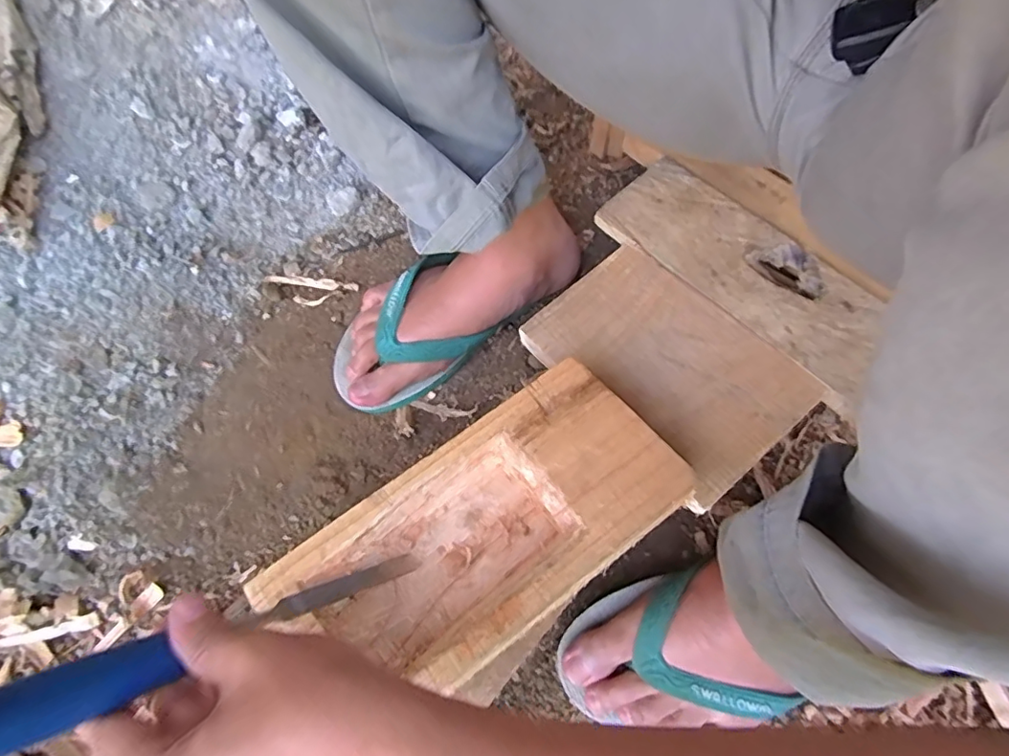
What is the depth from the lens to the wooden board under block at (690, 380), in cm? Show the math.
Edges: (582, 278), (765, 454)
True size across the line of sight ≈ 19.3 cm
Apparent size = √((765 - 582)² + (454 - 278)²) = 254 px
Focal length ≈ 560 px
Distance from the camera = focal length · true size / apparent size = 560 · 19.3 / 254 = 42.6 cm
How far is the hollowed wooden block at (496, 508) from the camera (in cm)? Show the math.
Edges: (297, 628), (616, 394)
True size across the line of sight ≈ 24.7 cm
Apparent size = √((616 - 297)² + (628 - 394)²) = 396 px
Distance from the camera = focal length · true size / apparent size = 560 · 24.7 / 396 = 34.9 cm
